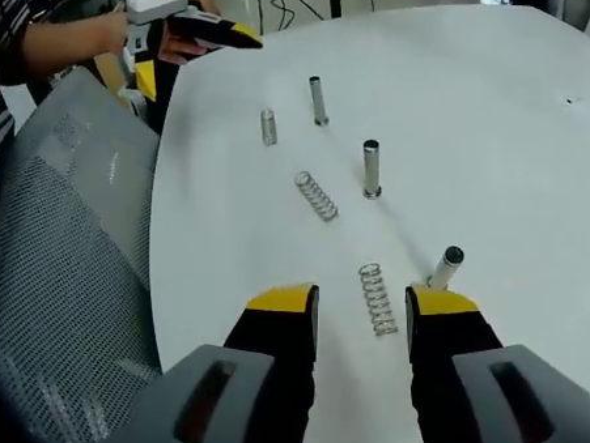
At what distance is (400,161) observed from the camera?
254mm

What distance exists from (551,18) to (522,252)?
1102 millimetres

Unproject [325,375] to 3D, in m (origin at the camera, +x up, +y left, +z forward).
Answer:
(-0.104, -0.015, 0.165)

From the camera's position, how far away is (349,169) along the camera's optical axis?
262 millimetres

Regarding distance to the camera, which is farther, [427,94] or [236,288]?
[427,94]

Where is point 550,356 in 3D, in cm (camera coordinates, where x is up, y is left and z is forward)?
(-11.2, -17.1, 11.8)

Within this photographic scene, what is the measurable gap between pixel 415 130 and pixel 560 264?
8.34 inches

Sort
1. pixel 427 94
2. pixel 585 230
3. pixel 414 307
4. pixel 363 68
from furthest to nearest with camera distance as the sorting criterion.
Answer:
pixel 363 68, pixel 427 94, pixel 585 230, pixel 414 307

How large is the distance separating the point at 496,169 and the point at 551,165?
8.1 centimetres

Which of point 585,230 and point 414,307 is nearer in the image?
point 414,307

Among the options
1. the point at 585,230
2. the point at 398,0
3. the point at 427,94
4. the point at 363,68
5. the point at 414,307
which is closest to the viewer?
the point at 414,307

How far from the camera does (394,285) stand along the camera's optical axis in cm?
18.9

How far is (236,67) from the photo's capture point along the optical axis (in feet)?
1.540

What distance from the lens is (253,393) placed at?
5.6 cm

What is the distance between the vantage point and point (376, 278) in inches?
7.70

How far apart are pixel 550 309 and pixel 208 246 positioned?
0.291m

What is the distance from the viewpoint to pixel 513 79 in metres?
0.308

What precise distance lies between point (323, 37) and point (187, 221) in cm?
47.9

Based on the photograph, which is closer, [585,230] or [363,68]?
[585,230]

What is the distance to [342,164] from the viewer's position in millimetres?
269

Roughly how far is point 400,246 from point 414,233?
0.016m

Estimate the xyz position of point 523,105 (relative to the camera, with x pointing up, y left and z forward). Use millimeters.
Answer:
(156, -319, 267)

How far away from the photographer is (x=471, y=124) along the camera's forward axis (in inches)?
10.37
